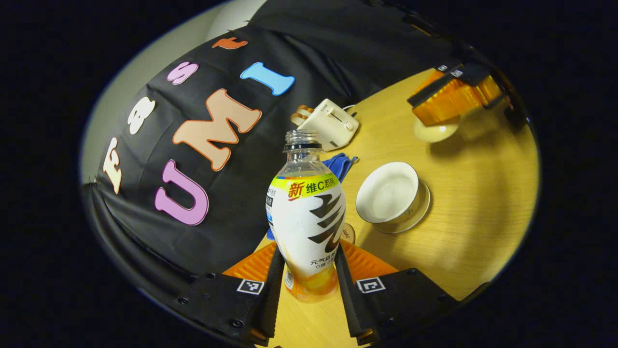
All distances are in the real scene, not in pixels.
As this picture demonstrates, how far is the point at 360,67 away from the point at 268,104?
67.5 cm

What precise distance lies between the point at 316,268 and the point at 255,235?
0.627 m

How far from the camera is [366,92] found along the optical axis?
89.7 centimetres

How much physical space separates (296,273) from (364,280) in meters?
0.064

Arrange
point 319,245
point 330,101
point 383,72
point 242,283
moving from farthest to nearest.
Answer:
point 383,72, point 330,101, point 319,245, point 242,283

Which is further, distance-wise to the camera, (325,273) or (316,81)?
(316,81)

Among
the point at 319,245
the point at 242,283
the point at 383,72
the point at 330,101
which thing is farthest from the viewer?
the point at 383,72

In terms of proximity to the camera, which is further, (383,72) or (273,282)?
(383,72)

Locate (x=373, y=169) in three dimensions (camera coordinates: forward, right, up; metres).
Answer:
(0.299, 0.134, 0.019)

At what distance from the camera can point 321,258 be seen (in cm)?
9.8

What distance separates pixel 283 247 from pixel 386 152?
0.292m

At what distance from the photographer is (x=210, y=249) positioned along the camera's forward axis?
21.27 inches

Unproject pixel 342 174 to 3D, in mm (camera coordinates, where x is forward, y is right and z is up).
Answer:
(383, 86, 9)

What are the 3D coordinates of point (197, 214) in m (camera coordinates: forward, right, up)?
(0.541, -0.494, -0.189)

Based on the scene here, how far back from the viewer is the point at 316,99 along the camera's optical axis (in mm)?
739

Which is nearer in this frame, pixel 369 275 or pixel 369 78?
pixel 369 275

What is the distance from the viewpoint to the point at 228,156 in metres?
0.590

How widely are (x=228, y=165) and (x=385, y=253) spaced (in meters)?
0.643

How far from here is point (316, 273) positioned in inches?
4.03

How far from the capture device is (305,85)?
71.2 centimetres

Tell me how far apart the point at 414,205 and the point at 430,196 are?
4.9cm

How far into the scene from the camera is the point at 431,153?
0.180 metres

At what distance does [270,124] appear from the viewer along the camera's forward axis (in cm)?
67.8
